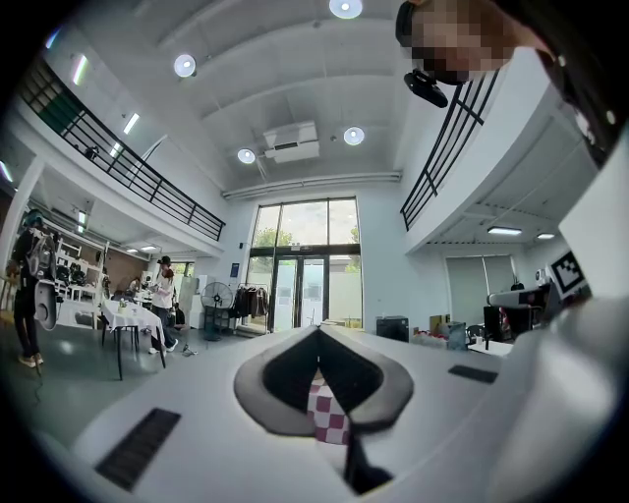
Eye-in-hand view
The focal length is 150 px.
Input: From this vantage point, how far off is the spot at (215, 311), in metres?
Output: 3.40
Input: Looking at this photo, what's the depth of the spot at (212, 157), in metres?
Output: 3.99
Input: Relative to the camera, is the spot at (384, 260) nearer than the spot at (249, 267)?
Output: Yep.
